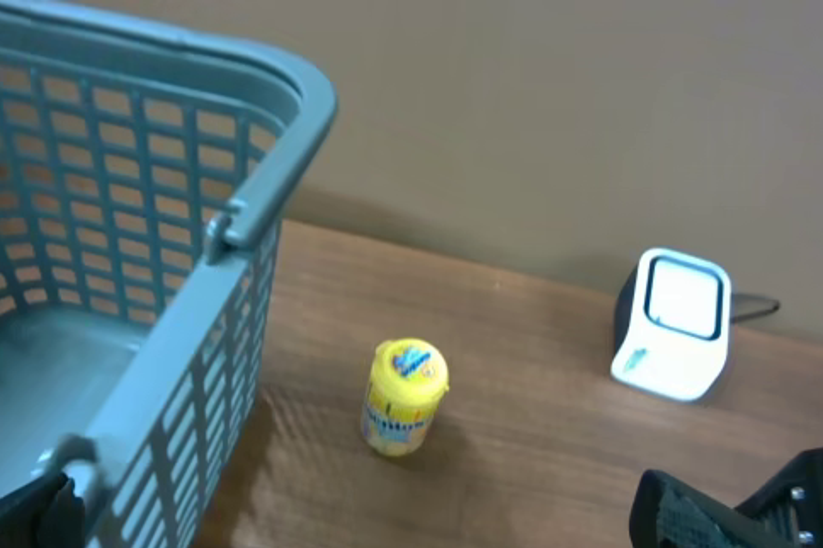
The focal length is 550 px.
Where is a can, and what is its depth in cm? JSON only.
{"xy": [408, 380], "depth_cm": 39.4}
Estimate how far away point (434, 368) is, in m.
0.404
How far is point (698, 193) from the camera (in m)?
0.548
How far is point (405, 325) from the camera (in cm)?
56.1
